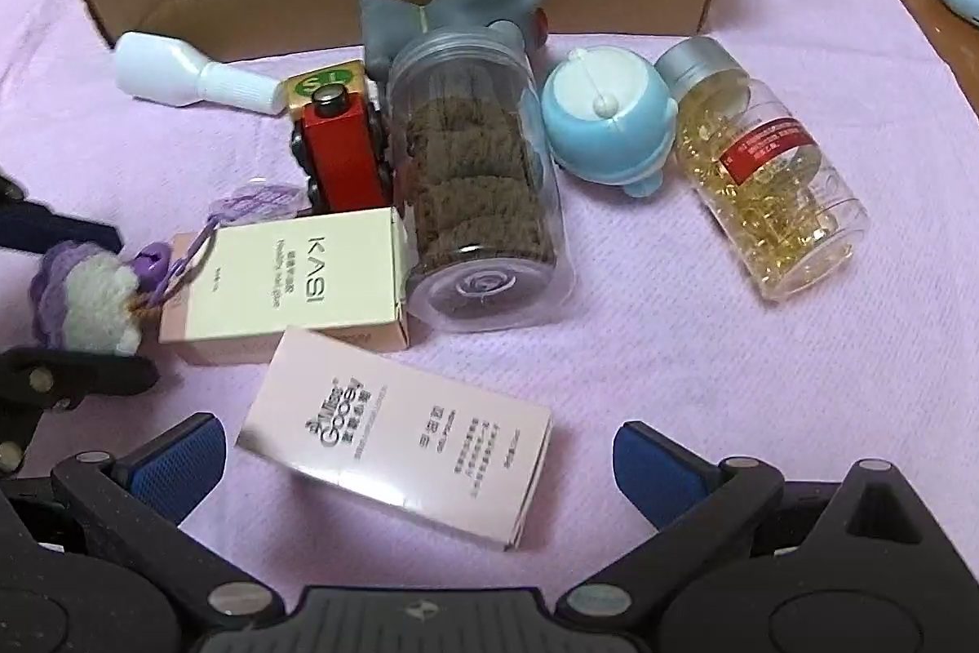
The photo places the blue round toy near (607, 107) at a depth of 173 millimetres.
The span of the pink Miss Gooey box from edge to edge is 37 millimetres.
